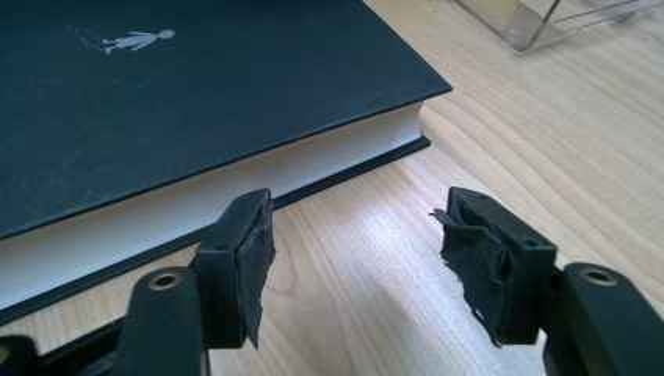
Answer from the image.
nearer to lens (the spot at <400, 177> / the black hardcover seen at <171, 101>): black hardcover seen at <171, 101>
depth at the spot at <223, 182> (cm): 12.5
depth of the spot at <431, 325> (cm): 12.1
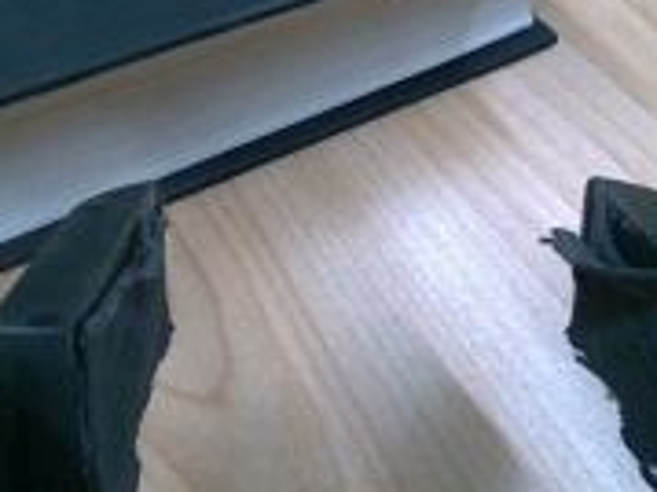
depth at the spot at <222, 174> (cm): 13.8
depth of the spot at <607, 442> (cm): 12.4
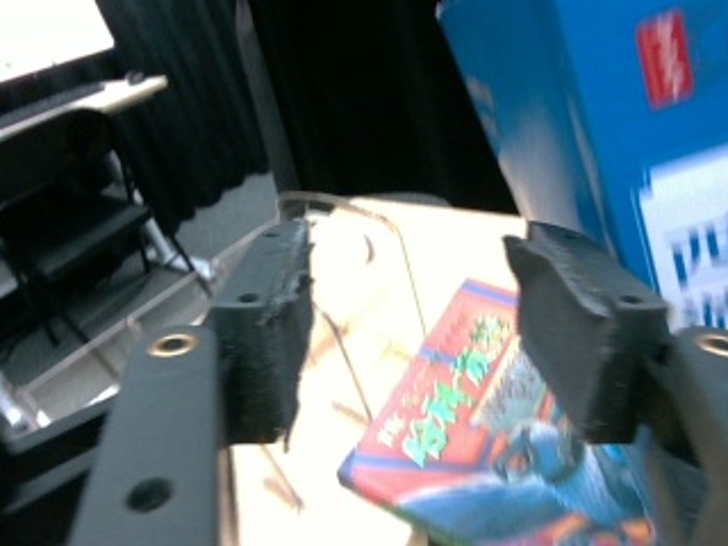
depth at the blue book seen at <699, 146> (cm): 9.6
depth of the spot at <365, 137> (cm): 153.9
